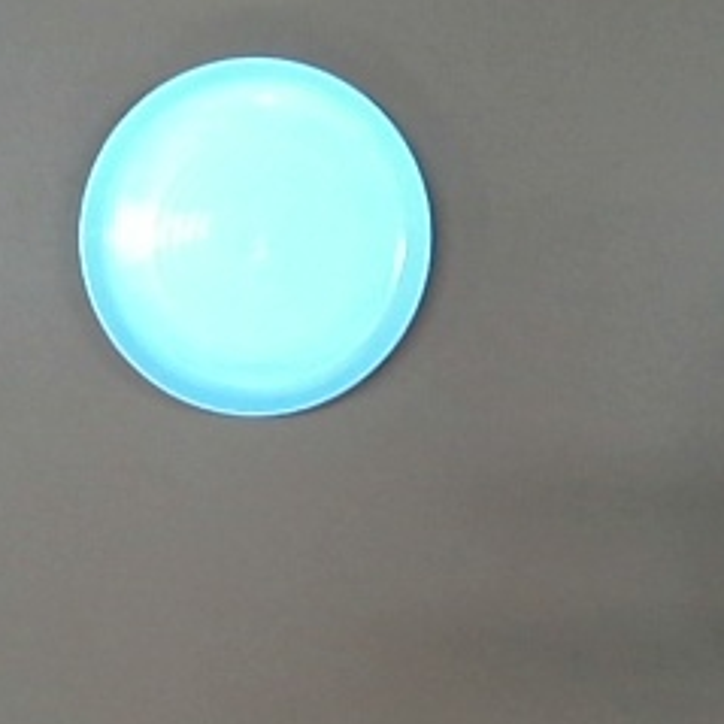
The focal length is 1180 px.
To fit around the light blue plate, the fingers should spread 18 centimetres.
